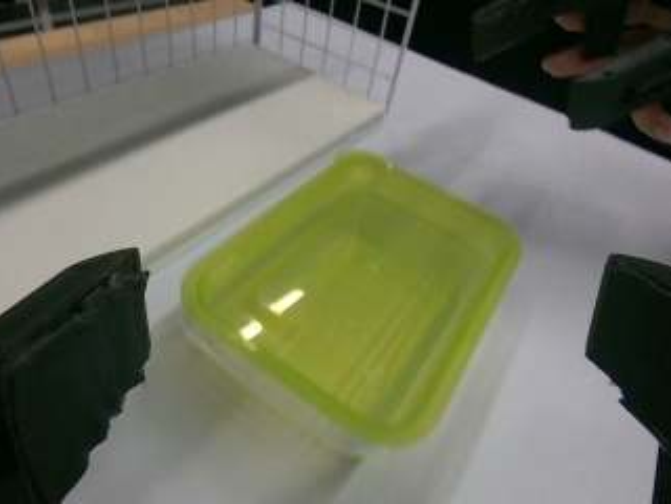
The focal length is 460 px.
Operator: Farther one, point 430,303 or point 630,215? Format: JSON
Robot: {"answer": "point 630,215"}
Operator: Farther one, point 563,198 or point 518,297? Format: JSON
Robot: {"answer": "point 563,198"}
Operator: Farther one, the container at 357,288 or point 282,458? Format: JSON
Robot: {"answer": "container at 357,288"}
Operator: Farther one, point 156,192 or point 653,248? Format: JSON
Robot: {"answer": "point 653,248"}
